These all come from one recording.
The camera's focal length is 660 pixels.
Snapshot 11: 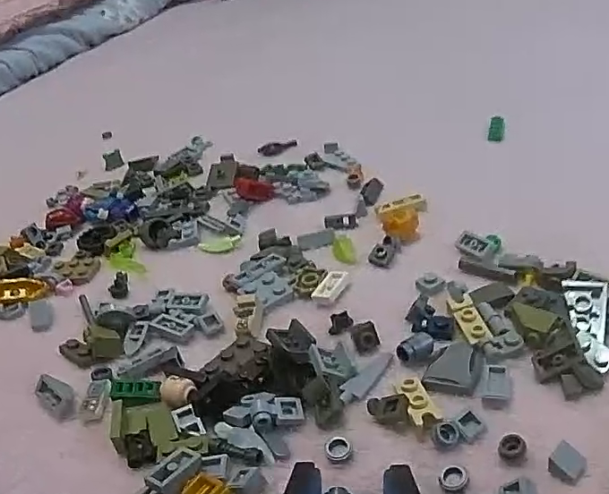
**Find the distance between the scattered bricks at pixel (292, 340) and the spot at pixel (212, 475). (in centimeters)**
Somewhere around 6.0 cm.

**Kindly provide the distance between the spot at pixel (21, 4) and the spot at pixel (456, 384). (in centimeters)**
~114.5 cm

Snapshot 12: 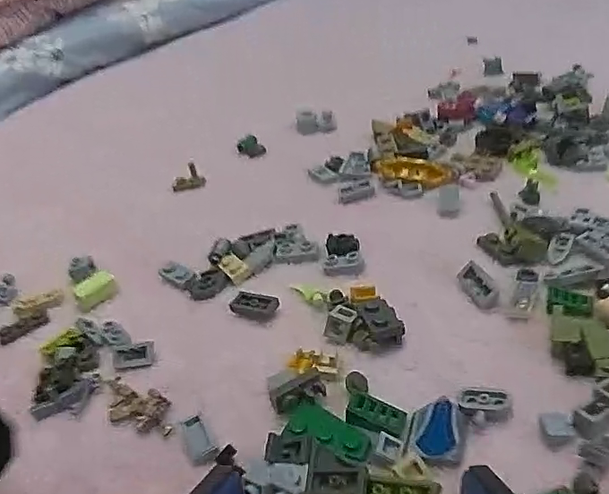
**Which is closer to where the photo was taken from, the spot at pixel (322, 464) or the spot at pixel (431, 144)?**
That would be the spot at pixel (322, 464).

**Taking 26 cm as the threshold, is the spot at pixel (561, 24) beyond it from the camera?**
yes

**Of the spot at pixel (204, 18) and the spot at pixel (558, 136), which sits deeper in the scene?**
The spot at pixel (204, 18), I'd say.

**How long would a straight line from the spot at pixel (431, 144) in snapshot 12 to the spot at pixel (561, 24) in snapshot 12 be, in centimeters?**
Roughly 27.8 cm.

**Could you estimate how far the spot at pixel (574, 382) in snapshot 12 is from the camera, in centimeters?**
18.3 cm or so.

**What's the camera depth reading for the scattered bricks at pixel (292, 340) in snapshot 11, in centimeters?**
Around 22.1 cm.

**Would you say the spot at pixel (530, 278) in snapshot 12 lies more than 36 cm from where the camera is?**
no

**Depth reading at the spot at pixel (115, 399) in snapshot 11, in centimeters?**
It's about 21.3 cm away.

